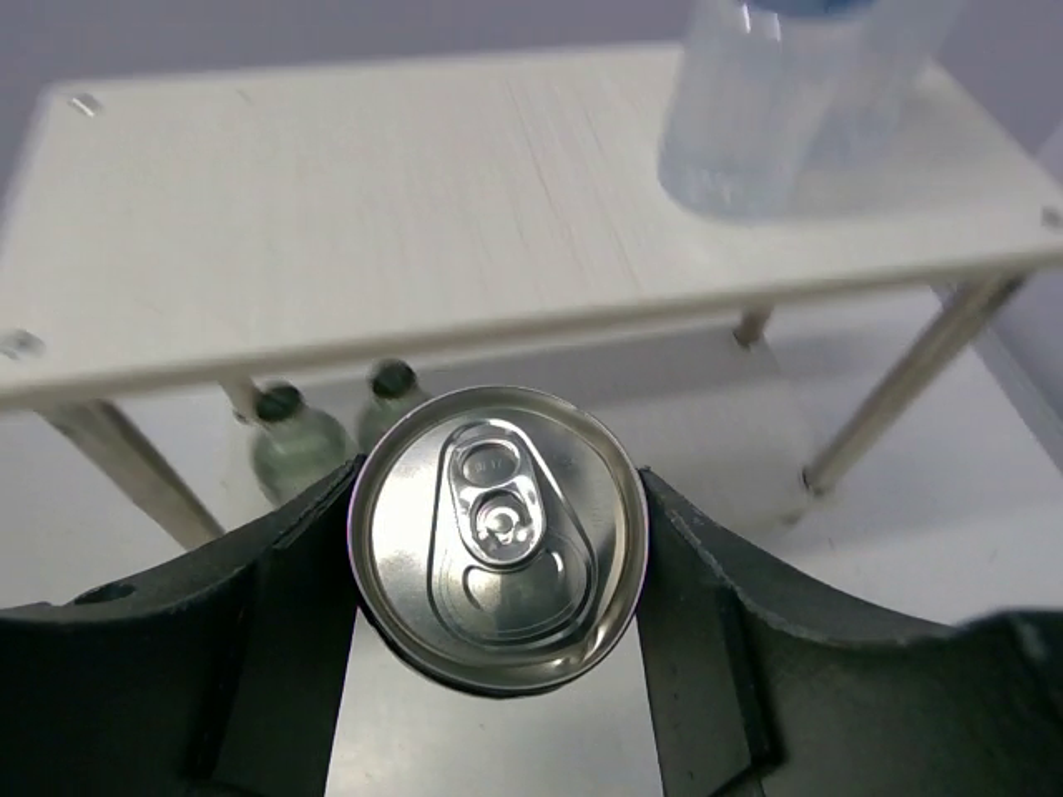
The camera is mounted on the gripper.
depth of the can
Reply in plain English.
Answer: About 0.115 m from the camera.
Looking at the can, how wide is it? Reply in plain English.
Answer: It's about 0.053 m across.
